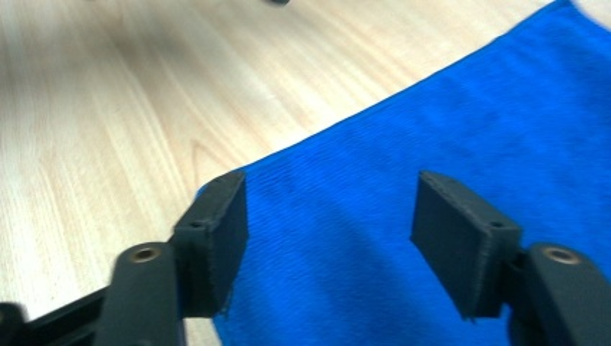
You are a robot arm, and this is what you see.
whether the spot at pixel (43, 178) is farther from the viewer than the spot at pixel (526, 211)
True or false? Answer: True
Does the spot at pixel (588, 205) or the spot at pixel (460, 268) sit farther from the camera? Answer: The spot at pixel (588, 205)
Camera distance of the spot at pixel (499, 129)? Answer: Approx. 16.7 cm
what is distance of the spot at pixel (412, 278) to the camera Answer: Approx. 13.2 cm
What distance separates the spot at pixel (179, 48) from the camera? Answer: Approx. 21.9 cm
Taking depth into account, what's the distance between the spot at pixel (412, 278) and the spot at pixel (588, 205)? Answer: Approx. 9.0 cm
Tell me how far it is between the spot at pixel (460, 268) and the spot at pixel (179, 48). Answer: Approx. 22.1 cm
